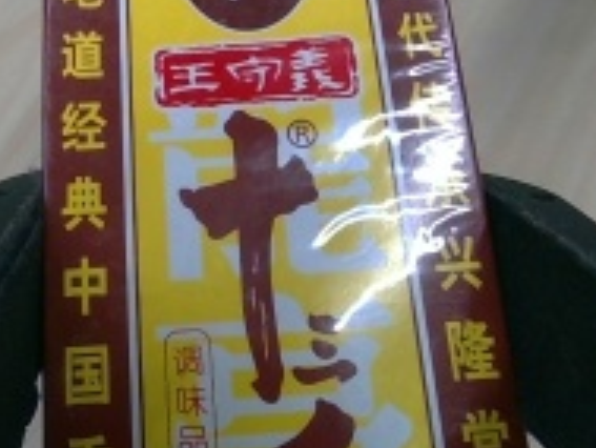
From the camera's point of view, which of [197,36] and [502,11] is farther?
[502,11]

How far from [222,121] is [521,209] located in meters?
0.036

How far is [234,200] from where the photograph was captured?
78 mm

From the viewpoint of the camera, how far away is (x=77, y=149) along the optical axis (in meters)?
0.077

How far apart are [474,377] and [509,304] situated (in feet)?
0.040

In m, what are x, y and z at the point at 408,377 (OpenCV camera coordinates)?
(0.011, 0.016, 0.077)

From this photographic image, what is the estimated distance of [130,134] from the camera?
0.255ft

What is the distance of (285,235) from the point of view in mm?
78

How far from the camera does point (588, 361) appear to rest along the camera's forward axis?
76 millimetres

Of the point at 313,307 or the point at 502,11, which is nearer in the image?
the point at 313,307

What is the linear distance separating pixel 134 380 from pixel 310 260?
0.023m

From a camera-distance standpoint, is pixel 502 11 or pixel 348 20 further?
pixel 502 11

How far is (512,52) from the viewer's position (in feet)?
0.594

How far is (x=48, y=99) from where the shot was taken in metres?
0.078

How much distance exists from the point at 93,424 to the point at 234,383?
0.016 meters

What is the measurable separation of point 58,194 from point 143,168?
0.033 ft

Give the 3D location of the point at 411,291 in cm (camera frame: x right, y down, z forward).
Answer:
(1.2, 0.7, 7.9)

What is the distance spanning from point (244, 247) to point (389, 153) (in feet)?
0.067

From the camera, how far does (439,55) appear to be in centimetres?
8.6

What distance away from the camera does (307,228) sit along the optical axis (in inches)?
3.10

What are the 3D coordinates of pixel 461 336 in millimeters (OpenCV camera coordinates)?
(18, 12, 79)
